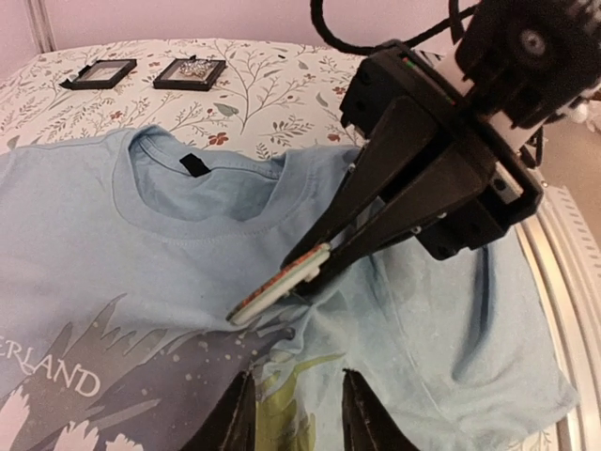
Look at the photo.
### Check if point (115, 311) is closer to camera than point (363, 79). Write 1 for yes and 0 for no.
0

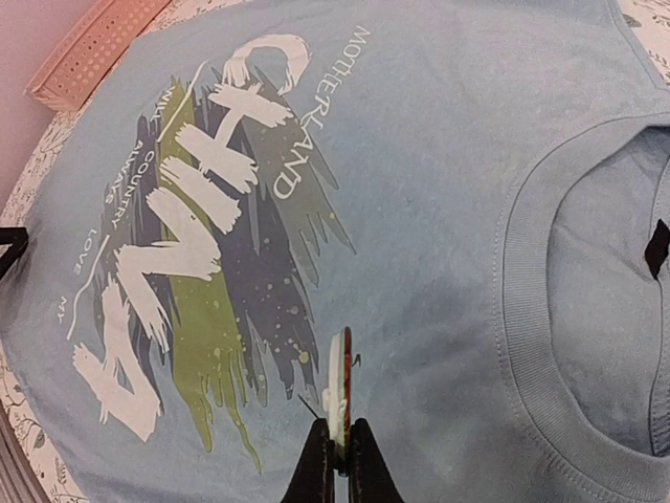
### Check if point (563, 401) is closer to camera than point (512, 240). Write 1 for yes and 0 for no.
1

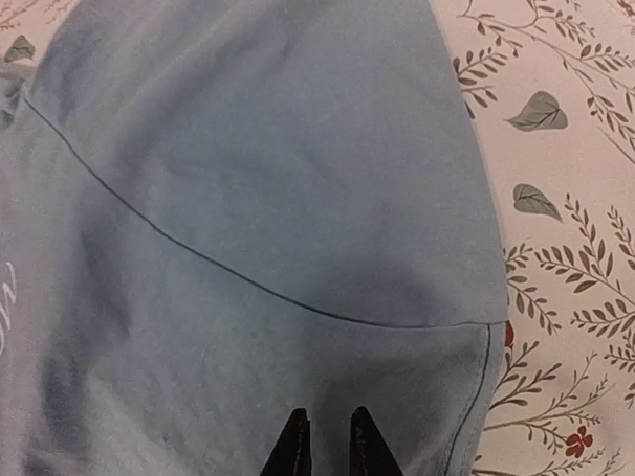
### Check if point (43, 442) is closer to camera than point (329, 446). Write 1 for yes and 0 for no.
0

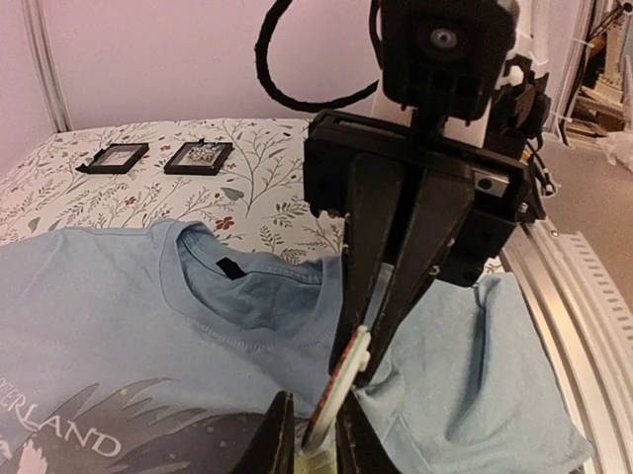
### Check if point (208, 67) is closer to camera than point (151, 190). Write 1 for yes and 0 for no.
0

